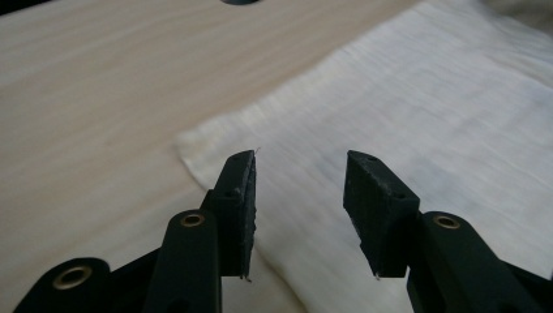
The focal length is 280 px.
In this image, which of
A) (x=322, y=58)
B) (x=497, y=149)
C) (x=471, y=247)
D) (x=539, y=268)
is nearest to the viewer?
(x=471, y=247)

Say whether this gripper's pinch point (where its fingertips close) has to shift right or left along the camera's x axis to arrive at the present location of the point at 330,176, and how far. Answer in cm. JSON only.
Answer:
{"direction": "right", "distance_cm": 2.1}

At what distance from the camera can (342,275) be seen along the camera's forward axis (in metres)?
0.133

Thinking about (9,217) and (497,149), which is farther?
(497,149)

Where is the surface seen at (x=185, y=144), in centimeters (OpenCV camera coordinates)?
(-5.5, -0.8, 17.1)

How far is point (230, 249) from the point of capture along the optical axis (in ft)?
0.250

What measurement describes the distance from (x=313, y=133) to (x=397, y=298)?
98 mm

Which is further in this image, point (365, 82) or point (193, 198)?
point (365, 82)

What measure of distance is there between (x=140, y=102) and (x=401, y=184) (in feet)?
0.566

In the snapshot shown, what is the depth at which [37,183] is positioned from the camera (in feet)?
0.516

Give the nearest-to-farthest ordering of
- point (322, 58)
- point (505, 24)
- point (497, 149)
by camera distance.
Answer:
1. point (497, 149)
2. point (322, 58)
3. point (505, 24)

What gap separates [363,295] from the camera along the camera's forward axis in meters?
0.129

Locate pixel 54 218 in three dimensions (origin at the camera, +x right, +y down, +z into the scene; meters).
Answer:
(-0.116, 0.032, 0.147)

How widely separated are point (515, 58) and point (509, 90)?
0.040 meters

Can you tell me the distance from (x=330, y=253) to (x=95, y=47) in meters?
0.226

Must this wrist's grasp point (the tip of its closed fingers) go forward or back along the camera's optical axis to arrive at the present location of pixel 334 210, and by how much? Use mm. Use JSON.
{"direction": "forward", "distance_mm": 37}

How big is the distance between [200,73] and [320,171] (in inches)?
4.44

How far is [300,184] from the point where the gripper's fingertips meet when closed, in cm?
4.6

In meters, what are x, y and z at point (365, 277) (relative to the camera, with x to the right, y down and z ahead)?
(0.042, 0.057, 0.133)

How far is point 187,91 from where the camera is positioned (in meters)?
0.194

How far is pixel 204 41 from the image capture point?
0.223m

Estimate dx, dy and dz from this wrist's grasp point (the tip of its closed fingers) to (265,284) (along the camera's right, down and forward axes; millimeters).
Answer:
(-15, 52, 18)

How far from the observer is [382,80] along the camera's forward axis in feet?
0.665

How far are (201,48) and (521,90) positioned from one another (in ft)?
0.771

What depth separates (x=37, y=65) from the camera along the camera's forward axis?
8.11 inches

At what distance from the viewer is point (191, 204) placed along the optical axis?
151mm

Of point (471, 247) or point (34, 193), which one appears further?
point (34, 193)
